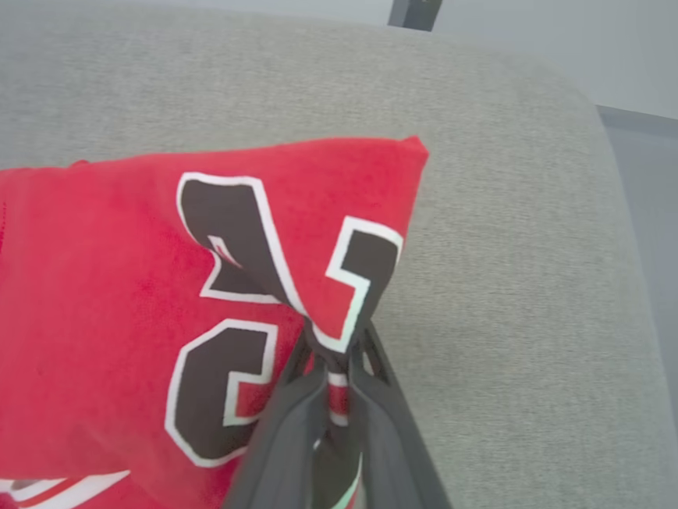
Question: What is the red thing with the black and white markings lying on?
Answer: A grey surface with rounded corners

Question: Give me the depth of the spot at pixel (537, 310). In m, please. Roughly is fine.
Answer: 0.24 m.

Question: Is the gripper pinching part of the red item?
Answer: Yes, the gripper's jaws are holding a gathered bit of it.

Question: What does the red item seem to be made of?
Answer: It seems to be made of soft fabric.

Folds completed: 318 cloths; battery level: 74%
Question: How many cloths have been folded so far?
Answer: 318 cloths

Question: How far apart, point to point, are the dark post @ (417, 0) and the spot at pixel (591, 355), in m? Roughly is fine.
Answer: 0.51 m.

